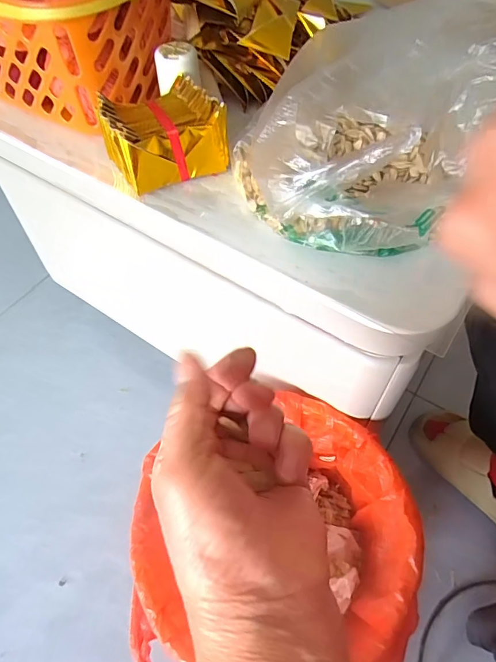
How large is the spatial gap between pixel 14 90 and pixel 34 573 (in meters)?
0.666

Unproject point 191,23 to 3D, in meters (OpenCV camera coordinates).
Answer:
(-0.073, -0.396, 0.573)

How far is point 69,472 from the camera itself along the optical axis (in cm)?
74.0

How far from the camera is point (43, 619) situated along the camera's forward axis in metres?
0.623

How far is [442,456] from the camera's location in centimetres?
72.0

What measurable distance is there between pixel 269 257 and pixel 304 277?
0.039 meters

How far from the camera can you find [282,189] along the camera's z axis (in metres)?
0.332

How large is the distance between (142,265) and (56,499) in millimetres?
424

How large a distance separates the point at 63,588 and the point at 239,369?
1.989 feet

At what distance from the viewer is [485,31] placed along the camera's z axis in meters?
0.430

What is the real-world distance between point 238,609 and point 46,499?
2.171ft

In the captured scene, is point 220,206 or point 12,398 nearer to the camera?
point 220,206

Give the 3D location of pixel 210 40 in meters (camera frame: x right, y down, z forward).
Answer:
(-0.048, -0.372, 0.569)

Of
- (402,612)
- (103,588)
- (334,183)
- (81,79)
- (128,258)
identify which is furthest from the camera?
(103,588)

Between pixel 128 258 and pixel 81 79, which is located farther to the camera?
pixel 128 258

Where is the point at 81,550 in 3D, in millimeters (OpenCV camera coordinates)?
(-253, 333, 675)

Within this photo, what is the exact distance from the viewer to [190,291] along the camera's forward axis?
0.539m

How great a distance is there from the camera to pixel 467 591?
611 mm

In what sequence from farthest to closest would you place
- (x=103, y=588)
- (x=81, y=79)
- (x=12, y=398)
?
(x=12, y=398)
(x=103, y=588)
(x=81, y=79)

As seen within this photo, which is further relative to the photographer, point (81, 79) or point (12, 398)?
point (12, 398)

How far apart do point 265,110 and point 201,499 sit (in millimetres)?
388

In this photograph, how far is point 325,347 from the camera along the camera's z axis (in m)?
0.445

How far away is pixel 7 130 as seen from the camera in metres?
0.557
